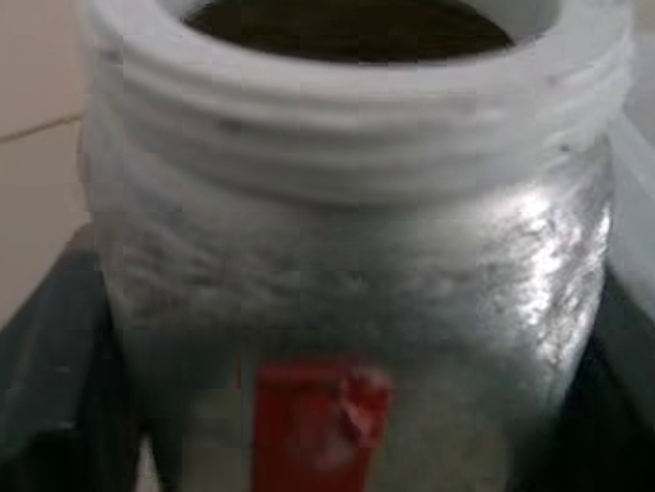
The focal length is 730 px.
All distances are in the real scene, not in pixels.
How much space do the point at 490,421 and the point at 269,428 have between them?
1.9 centimetres

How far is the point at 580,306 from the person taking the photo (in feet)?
0.211

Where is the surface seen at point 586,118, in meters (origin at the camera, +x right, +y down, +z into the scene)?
(0.019, -0.009, 0.055)

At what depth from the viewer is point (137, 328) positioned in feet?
0.207

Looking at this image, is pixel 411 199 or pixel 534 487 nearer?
pixel 411 199

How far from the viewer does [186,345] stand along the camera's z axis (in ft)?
0.197

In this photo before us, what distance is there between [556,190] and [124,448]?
47 mm

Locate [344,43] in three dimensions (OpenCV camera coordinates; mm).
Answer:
(2, -20, 72)

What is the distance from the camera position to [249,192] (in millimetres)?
52

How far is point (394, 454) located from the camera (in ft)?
0.209

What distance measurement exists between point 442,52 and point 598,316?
0.029 m

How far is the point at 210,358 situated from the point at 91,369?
1.2cm

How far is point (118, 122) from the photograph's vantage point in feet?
0.181

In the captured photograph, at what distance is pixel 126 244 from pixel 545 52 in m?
0.036

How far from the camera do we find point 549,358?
0.064 metres

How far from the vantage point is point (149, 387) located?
67 millimetres

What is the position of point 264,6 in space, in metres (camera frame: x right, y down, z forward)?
(-0.006, -0.023, 0.069)

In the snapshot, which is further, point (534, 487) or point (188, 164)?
point (534, 487)

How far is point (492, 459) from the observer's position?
67 mm

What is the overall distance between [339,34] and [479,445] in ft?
0.132
